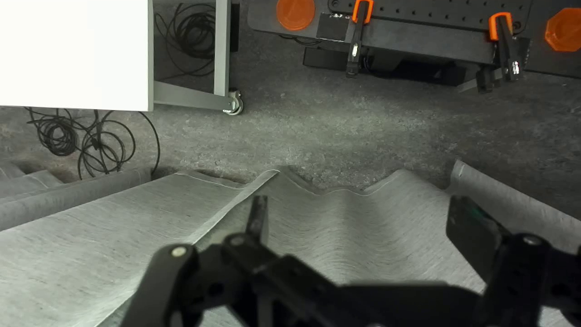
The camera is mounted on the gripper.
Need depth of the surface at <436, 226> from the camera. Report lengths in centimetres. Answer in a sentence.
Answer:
The surface at <436, 226> lies at roughly 67.4 centimetres from the camera.
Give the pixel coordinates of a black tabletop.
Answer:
<422, 38>
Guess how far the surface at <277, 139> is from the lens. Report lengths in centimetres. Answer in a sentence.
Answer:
The distance between the lens and the surface at <277, 139> is 155.9 centimetres.
